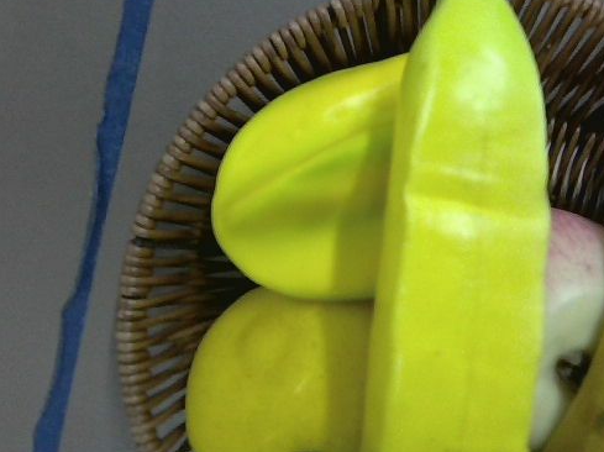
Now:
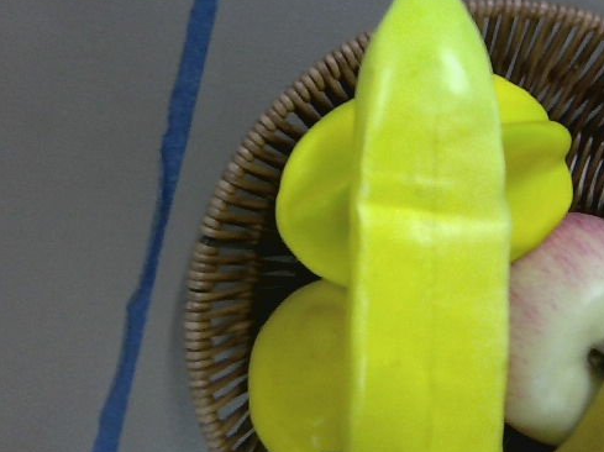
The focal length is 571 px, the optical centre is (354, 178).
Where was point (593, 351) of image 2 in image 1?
[562, 362]
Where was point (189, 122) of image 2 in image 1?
[127, 110]
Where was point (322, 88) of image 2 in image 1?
[268, 70]
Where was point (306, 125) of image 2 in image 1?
[252, 110]
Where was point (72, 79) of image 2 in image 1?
out of view
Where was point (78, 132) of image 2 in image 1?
[2, 121]
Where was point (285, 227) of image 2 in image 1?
[221, 229]
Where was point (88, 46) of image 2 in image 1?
[11, 25]
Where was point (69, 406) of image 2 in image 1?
[0, 423]
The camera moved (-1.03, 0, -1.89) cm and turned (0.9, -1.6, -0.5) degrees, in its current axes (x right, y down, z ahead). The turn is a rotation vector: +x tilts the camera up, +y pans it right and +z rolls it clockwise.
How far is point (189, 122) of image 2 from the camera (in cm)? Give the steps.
Same point in image 1: (127, 110)
Lens distortion: small
With the camera's turn undone = (127, 110) rotated by (-0.9, 1.6, 0.5) degrees = (146, 118)
Shift in x = 146 - 189 = -43 px
Pixels from centre = 146 - 354 = -208 px
Depth = (focal length * move right - pixels from centre * move ahead) / shift = (571 * (-1.03) - (-208) * (-1.89)) / (-43) = (-588.13 - 393.12) / (-43) = -981.25 / (-43) = 22.8 cm
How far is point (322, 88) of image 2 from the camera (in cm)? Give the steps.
Same point in image 1: (268, 70)
Lens distortion: small
With the camera's turn undone = (268, 70) rotated by (-0.9, 1.6, 0.5) degrees = (285, 79)
Shift in x = 285 - 322 = -37 px
Pixels from centre = 285 - 354 = -69 px
Depth = (focal length * move right - pixels from centre * move ahead) / shift = (571 * (-1.03) - (-69) * (-1.89)) / (-37) = (-588.13 - 130.41) / (-37) = -718.54 / (-37) = 19.4 cm
